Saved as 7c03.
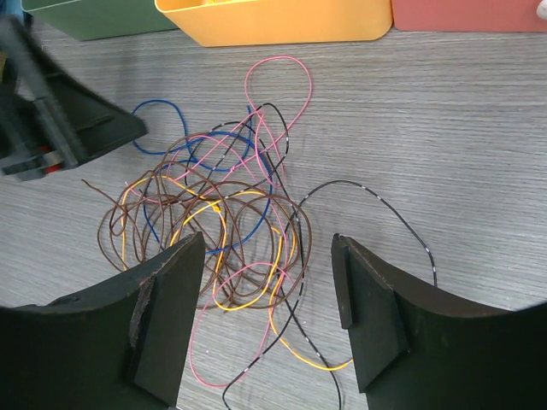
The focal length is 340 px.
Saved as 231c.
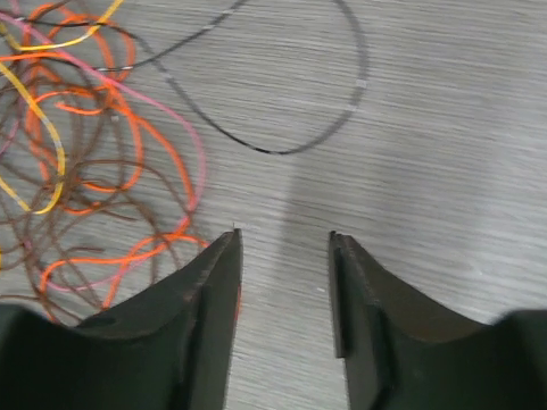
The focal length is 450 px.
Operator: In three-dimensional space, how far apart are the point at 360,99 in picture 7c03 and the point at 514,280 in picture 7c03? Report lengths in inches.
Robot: About 6 inches apart.
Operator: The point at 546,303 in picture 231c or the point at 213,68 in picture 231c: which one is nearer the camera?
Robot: The point at 546,303 in picture 231c is the nearer one.
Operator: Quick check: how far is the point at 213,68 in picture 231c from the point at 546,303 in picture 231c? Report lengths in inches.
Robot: Close to 8 inches.
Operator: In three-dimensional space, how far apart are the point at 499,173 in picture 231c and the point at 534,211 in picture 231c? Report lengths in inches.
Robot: Just about 1 inch.
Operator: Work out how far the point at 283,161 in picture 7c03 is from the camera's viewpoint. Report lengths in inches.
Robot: About 11 inches.
